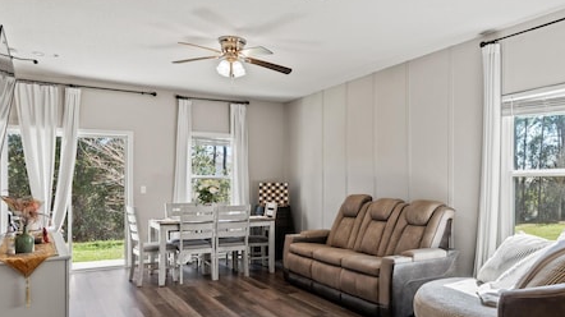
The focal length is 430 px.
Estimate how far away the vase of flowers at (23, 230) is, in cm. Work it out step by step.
Edge pixels: (15, 197), (30, 253)
Real size ≈ 39.0 cm
Size in pixels = √((30 - 15)² + (253 - 197)²) = 58 px
Depth = focal length × real size / size in pixels = 430 × 39.0 / 58 = 289.1 cm
